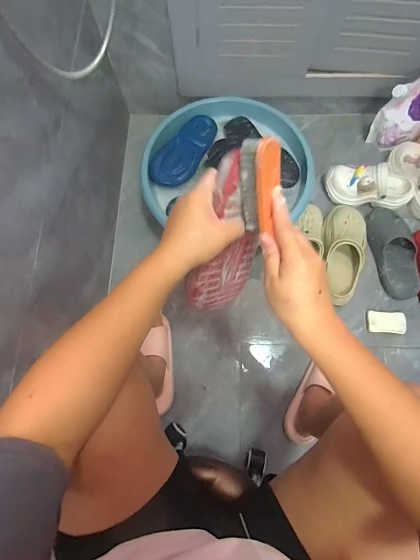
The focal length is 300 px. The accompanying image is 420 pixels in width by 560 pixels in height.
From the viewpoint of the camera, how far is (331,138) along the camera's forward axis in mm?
1032

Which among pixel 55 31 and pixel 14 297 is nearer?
pixel 14 297

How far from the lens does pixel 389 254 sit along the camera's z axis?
873 millimetres

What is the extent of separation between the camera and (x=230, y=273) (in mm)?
418

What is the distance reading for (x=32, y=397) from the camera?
0.909 feet

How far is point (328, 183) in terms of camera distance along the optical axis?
0.911 metres

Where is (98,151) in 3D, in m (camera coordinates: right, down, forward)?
(-0.287, -0.330, 0.765)

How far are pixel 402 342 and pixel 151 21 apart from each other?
43.64 inches

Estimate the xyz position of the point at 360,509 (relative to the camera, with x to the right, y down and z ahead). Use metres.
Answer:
(0.181, 0.276, 0.357)

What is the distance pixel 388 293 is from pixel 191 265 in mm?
765

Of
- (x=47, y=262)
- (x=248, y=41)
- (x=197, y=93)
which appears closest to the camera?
(x=47, y=262)

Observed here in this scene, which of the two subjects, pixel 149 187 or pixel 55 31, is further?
pixel 149 187

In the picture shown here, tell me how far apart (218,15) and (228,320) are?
0.786 metres

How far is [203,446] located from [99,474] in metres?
0.480

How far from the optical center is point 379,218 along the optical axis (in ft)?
2.902

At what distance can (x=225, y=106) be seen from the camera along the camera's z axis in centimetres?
87.3

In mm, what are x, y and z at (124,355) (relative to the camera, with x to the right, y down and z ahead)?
(-91, 80, 315)

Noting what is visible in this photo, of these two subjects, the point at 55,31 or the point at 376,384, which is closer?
the point at 376,384

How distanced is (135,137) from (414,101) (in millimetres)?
870

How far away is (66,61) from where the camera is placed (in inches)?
24.28

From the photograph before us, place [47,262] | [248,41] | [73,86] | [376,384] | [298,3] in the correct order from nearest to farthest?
1. [376,384]
2. [47,262]
3. [73,86]
4. [298,3]
5. [248,41]

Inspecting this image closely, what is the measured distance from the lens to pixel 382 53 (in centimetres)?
82.9

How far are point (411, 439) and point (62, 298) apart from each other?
617 millimetres
